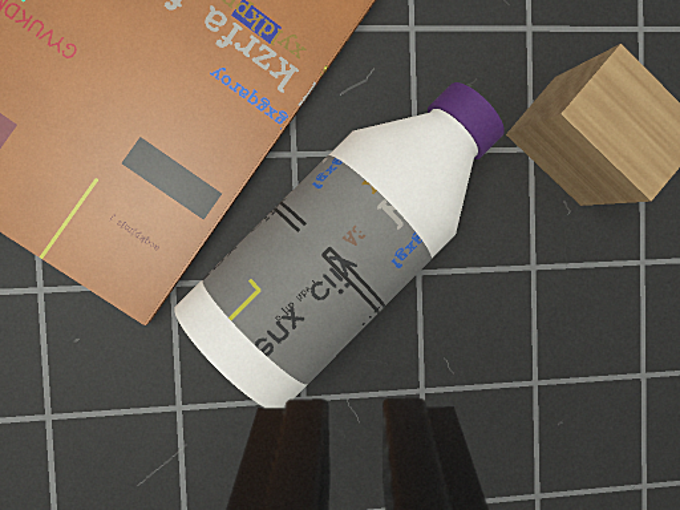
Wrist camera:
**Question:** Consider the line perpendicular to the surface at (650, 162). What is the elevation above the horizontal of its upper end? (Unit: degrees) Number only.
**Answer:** 90

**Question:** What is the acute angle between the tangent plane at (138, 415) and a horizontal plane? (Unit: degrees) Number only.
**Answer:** 0

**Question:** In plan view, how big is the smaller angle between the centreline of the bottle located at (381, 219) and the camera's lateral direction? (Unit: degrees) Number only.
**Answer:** 45

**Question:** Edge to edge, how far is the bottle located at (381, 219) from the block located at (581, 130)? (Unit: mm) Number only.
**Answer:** 15

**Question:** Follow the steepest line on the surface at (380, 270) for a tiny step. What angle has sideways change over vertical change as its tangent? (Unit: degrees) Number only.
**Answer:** 62

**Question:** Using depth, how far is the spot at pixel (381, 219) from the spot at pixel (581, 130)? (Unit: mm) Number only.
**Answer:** 85

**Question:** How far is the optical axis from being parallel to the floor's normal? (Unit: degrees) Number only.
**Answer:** 8

